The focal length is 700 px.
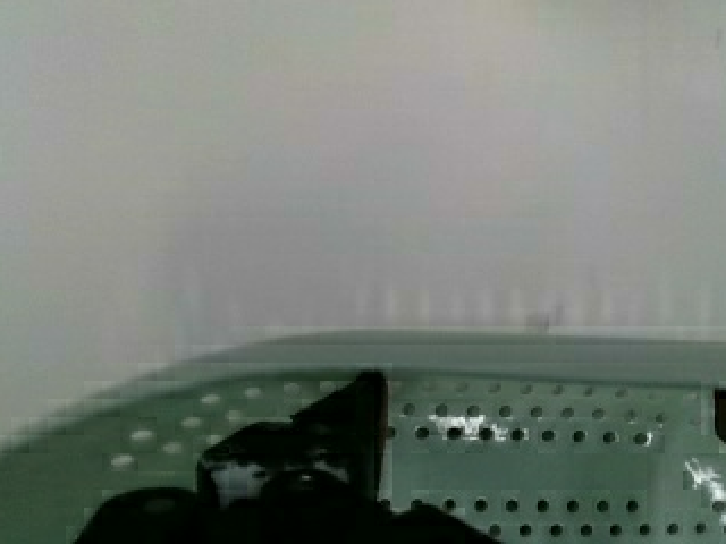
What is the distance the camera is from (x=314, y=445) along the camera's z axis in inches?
4.64

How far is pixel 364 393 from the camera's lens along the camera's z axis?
140 millimetres

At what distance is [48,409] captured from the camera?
197 millimetres

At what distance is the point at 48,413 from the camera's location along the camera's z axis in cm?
19.7

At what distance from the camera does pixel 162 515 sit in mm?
96

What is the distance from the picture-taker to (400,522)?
0.281ft
